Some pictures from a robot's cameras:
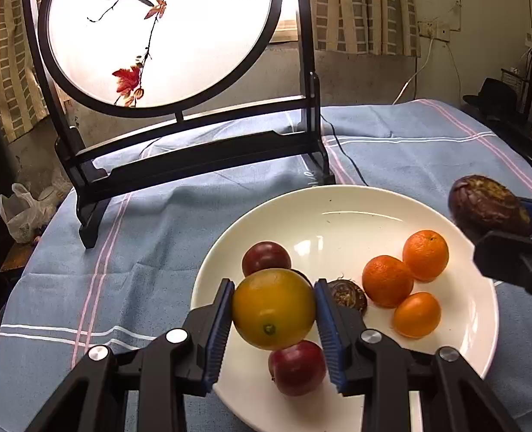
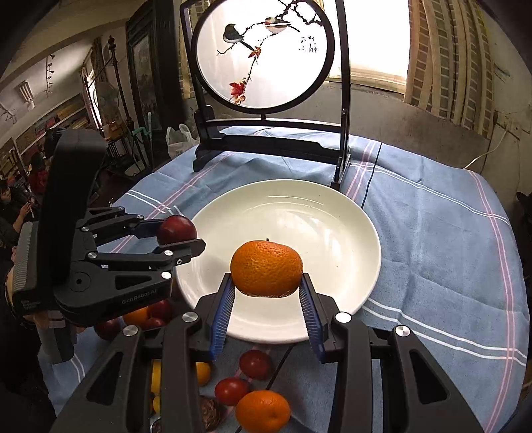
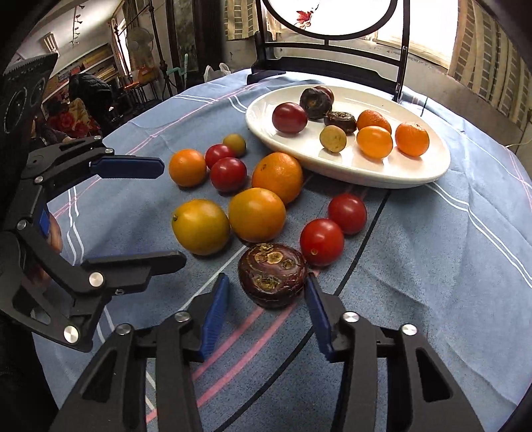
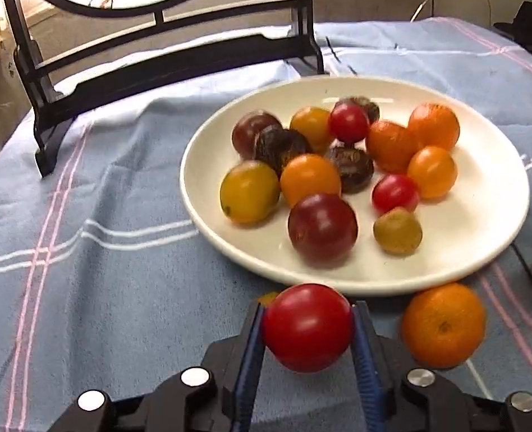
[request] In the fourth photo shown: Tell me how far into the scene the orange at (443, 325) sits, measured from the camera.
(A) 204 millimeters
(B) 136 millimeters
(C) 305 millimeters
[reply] (B) 136 millimeters
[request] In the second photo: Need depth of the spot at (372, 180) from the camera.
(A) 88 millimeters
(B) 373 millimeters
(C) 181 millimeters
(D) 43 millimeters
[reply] (B) 373 millimeters
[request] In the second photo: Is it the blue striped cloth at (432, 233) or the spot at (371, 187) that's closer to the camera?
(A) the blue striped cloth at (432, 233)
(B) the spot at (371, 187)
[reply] (A) the blue striped cloth at (432, 233)
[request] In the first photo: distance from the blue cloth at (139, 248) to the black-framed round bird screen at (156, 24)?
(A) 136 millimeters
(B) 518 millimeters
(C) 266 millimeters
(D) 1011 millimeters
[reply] (C) 266 millimeters
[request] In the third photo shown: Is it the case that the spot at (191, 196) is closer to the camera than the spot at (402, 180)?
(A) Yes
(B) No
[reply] (B) No
